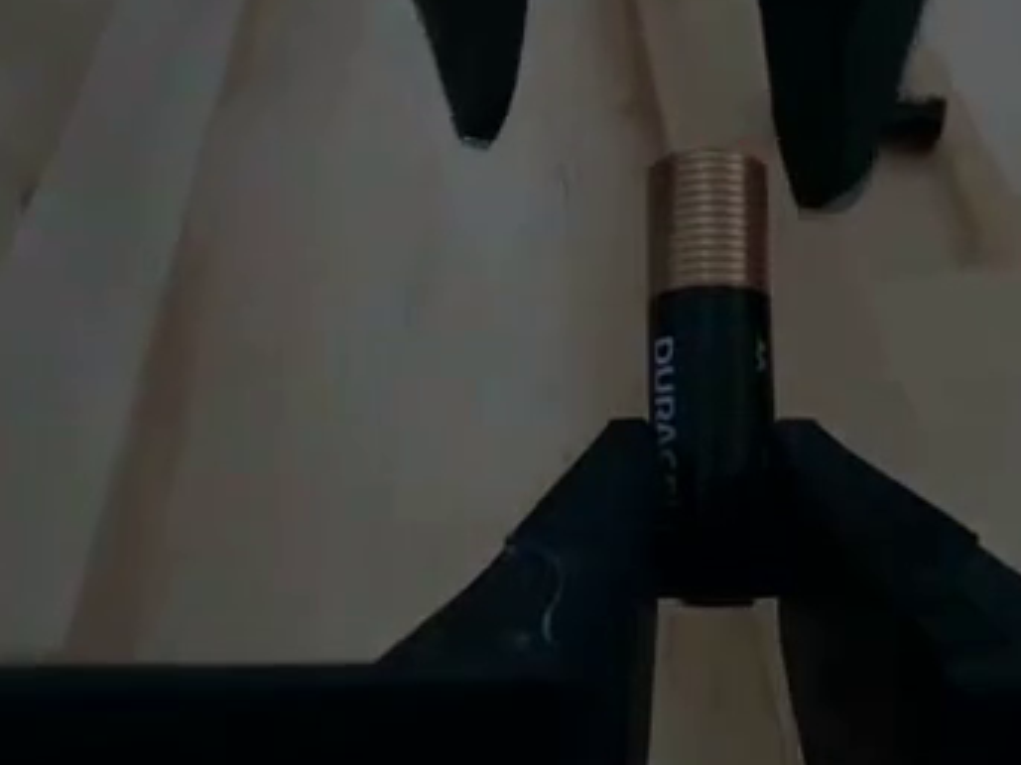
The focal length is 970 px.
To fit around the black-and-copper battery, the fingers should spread 0.5 inches.
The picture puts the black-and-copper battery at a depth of 4.1 inches.
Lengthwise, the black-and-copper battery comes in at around 2.0 inches.
